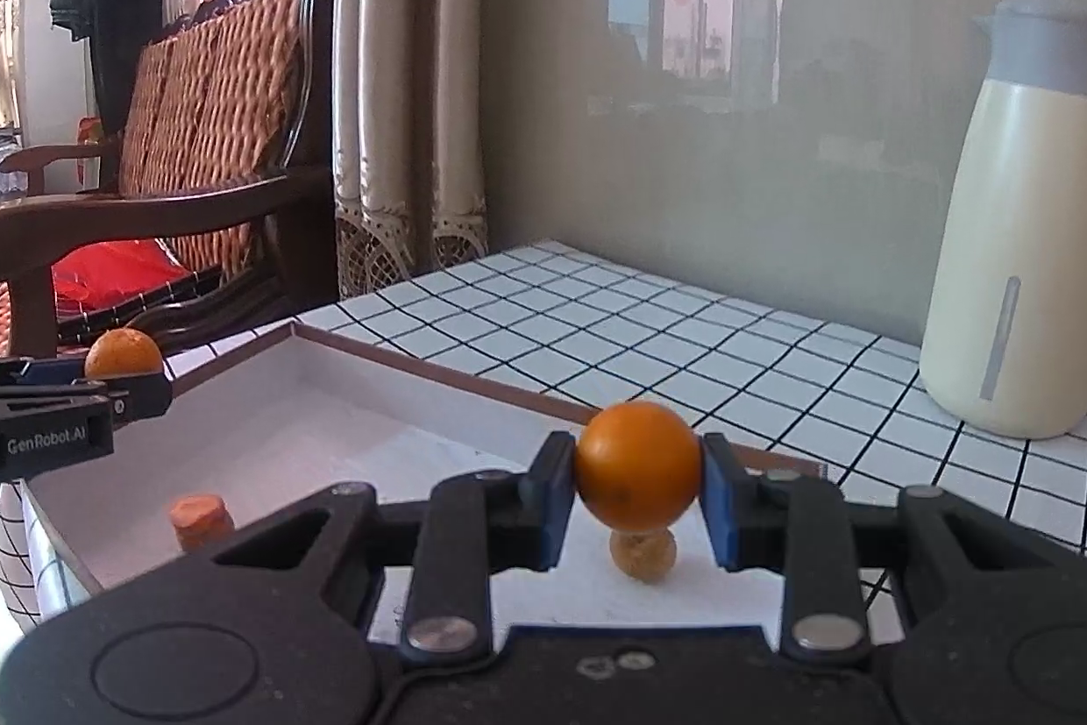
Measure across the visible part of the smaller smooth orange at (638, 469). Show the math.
True size: about 2.9 cm
Edge pixels: (632, 401), (644, 531)
Size in the image = sqrt((644 - 632)^2 + (531 - 401)^2) = 131 px
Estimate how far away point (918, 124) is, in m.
0.464
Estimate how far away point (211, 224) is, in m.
0.652
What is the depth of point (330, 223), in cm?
78.6
